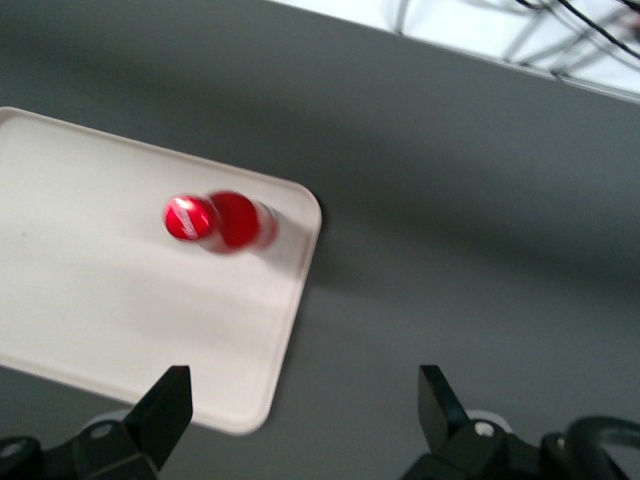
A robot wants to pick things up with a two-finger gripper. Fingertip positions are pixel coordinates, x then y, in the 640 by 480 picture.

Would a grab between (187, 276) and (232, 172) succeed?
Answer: Yes

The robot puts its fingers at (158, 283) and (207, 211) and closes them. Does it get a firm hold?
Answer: No

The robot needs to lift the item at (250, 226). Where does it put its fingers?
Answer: [[208, 264], [223, 187]]

